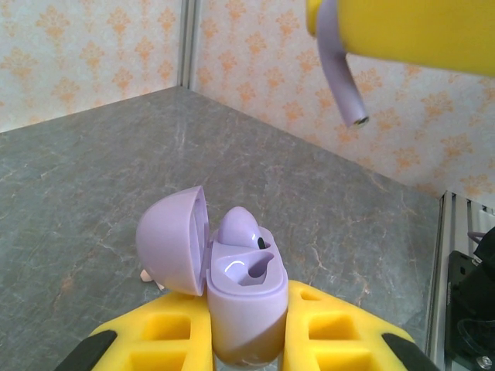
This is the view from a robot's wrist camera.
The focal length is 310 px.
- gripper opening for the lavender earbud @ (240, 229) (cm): 1.2
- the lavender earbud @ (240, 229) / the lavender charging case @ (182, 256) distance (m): 0.029
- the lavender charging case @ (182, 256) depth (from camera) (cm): 6.5
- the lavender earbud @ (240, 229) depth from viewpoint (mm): 91
